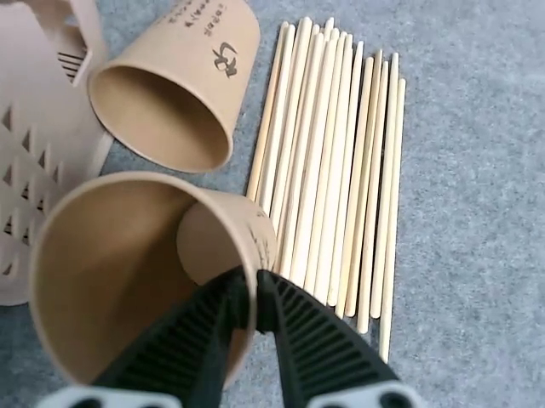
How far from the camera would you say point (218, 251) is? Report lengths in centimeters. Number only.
19.3
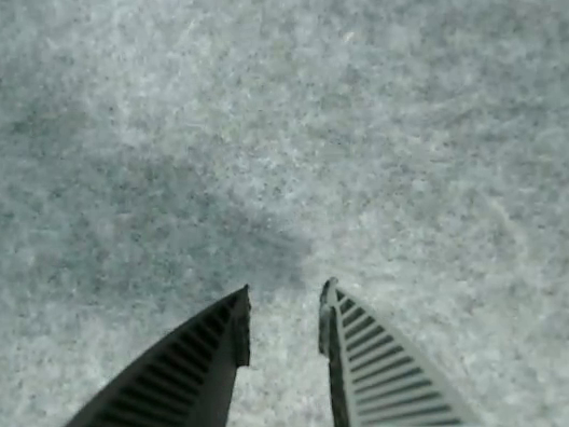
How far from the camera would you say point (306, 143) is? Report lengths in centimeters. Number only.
13.3
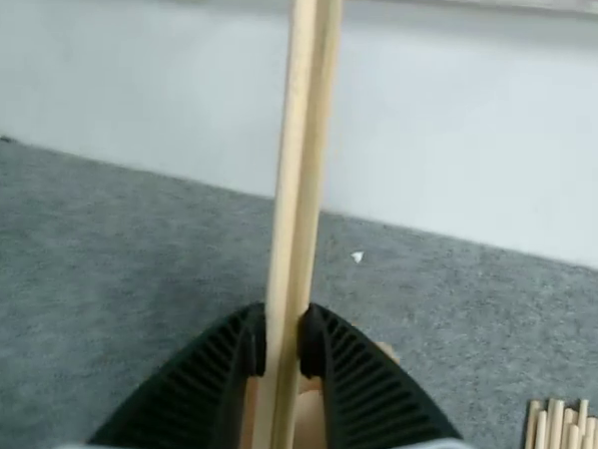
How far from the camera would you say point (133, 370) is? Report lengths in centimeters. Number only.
38.3
